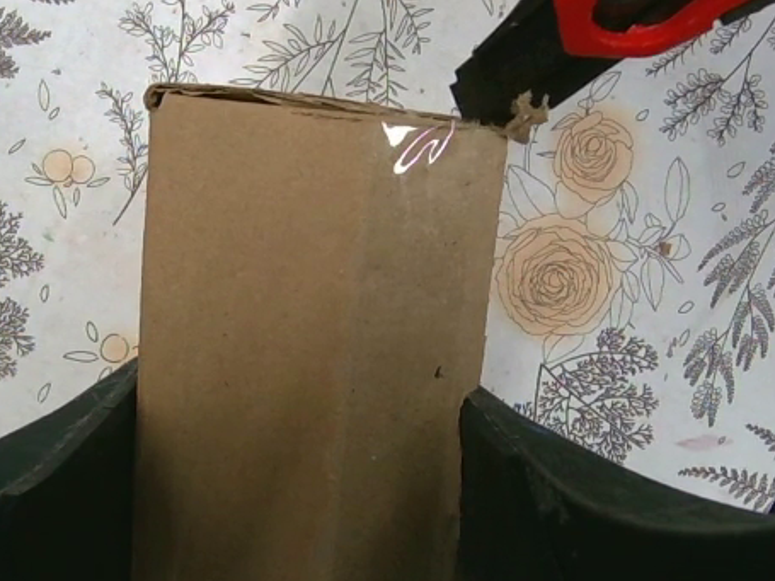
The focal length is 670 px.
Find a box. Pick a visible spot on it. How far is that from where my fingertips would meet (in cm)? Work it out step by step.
Where the fingertips would meet: pixel (292, 373), depth ~ 14.9 cm
Box: pixel (321, 230), depth ~ 11.3 cm
Forward = object depth - fingertip depth = 11.3 - 14.9 = -3.6 cm
Right of the fingertips ~ 0.5 cm
Down from the fingertips ~ -2.8 cm
Distance = sqrt(forward**2 + right**2 + down**2) = sqrt((-3.6)**2 + 0.5**2 + (-2.8)**2) = 4.6 cm
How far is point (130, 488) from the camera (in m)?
0.122
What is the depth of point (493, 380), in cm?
22.3
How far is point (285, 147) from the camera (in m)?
0.112
